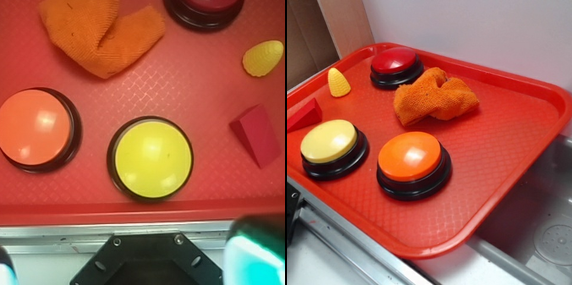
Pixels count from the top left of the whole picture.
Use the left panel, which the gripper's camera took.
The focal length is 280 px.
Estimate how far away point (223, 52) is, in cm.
29.0
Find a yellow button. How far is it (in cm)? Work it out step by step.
Position in the image: (150, 158)
Edge pixels: (108, 159), (193, 159)
Apparent size = 193 − 108 = 85 px
Actual size ≈ 7.8 cm
Distance from the camera = focal length × actual size / apparent size = 280 × 7.8 / 85 = 25.7 cm
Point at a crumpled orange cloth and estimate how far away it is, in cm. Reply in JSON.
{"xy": [100, 24], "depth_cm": 23.7}
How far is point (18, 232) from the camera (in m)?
0.277
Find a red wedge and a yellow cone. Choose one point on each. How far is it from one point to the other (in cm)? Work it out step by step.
Red wedge: pixel (257, 135), depth ≈ 27.8 cm
Yellow cone: pixel (262, 58), depth ≈ 27.1 cm
Difference across the image ≈ 7.7 cm
Depth difference = 27.8 − 27.1 = 0.7 cm
Straight-line distance = √(difference across the image² + depth difference²) = √(7.7² + 0.7²) = 7.7 cm
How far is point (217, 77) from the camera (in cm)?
28.9
